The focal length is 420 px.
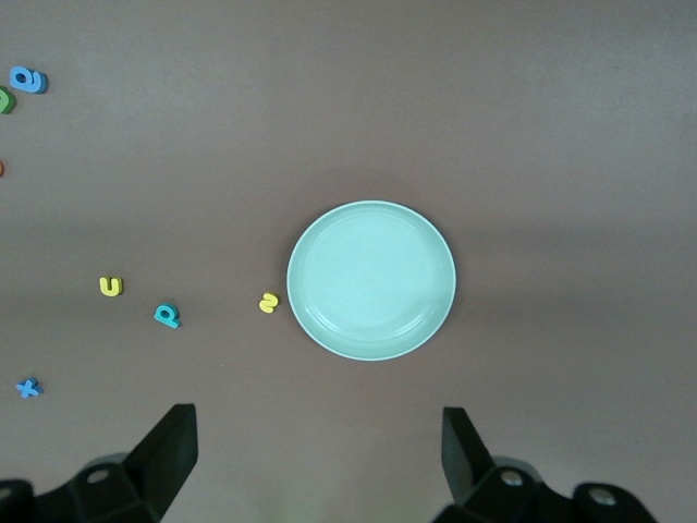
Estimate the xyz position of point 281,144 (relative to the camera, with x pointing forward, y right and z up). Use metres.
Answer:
(0.476, -0.079, 0.134)

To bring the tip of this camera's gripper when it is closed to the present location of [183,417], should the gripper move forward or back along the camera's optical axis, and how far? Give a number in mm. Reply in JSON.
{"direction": "back", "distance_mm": 27}

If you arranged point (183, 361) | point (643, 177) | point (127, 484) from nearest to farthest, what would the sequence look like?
1. point (127, 484)
2. point (643, 177)
3. point (183, 361)

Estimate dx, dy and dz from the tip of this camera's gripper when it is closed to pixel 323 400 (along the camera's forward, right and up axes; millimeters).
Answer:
(406, -26, -126)

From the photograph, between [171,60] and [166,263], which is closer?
[171,60]

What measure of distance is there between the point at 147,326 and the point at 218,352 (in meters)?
0.097

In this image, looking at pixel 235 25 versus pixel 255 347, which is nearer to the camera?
pixel 235 25

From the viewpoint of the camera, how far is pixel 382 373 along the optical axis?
0.556m

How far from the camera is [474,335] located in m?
0.537

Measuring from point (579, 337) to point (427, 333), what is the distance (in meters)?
0.200

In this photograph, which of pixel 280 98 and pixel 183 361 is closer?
pixel 280 98

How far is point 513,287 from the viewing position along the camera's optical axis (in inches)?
20.36

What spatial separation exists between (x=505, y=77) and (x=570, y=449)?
0.498m

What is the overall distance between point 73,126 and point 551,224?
0.564 meters

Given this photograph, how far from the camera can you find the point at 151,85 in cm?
46.2

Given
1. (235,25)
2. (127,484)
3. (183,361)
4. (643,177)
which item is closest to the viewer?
(127,484)

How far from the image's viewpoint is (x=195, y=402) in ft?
1.892

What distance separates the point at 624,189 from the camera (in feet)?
1.575

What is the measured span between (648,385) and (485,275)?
27.5cm

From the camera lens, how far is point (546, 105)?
1.499 ft

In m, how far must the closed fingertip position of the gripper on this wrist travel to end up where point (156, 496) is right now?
0.063

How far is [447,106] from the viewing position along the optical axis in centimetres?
46.0

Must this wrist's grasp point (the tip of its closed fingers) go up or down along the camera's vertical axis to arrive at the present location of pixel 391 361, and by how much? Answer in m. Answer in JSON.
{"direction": "down", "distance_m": 0.068}

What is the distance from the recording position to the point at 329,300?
20.66 inches

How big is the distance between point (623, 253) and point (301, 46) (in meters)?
0.443

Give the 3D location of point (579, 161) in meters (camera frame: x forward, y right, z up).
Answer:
(0.473, 0.259, 0.115)

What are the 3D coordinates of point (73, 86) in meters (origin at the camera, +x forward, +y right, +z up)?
(0.464, -0.309, 0.197)
